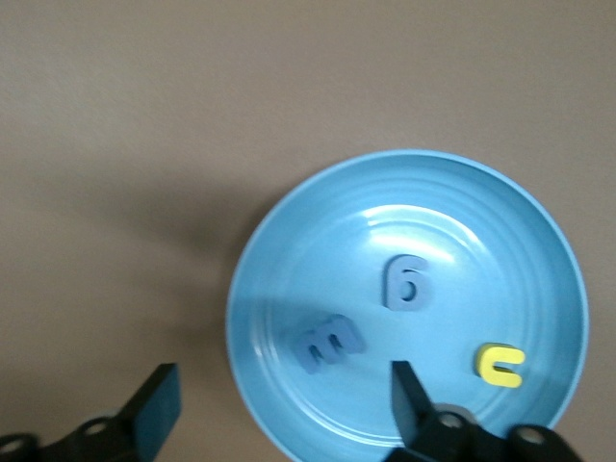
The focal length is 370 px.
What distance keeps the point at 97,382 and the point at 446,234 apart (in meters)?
0.237

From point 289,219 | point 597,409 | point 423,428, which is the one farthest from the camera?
point 597,409

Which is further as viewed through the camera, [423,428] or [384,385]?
[384,385]

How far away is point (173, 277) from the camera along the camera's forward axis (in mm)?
230

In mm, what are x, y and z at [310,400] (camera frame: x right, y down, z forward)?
(0, 103, 226)

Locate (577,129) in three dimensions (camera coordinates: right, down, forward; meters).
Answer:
(0.157, -0.061, 0.216)

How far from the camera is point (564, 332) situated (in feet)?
0.680

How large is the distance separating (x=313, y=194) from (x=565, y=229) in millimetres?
153

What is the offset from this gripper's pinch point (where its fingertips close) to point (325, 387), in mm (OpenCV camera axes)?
(20, 35, 63)

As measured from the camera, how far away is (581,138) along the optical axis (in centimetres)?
21.7

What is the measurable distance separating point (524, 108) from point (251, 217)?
17.3cm

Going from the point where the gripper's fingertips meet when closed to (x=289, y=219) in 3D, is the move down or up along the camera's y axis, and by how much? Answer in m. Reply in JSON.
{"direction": "up", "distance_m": 0.067}

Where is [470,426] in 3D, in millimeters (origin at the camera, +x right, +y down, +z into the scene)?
(44, 54, 102)

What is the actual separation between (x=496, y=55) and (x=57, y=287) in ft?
0.988

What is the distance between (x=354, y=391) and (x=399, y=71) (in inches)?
7.60

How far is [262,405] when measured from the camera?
215 mm

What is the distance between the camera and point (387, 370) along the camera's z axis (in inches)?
8.89

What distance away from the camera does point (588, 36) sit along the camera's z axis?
212 mm

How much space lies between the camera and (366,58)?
21.7 cm

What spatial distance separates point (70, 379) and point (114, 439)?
176 millimetres

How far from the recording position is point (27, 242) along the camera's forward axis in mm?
231

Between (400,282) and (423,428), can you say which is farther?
(400,282)

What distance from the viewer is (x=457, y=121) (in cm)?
21.8

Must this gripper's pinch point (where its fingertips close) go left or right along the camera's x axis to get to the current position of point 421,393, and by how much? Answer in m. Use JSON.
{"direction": "right", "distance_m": 0.047}

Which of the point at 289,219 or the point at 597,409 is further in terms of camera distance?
the point at 597,409

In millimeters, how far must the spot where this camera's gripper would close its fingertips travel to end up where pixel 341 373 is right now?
74

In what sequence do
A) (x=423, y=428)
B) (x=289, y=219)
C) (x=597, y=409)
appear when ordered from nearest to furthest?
(x=423, y=428)
(x=289, y=219)
(x=597, y=409)
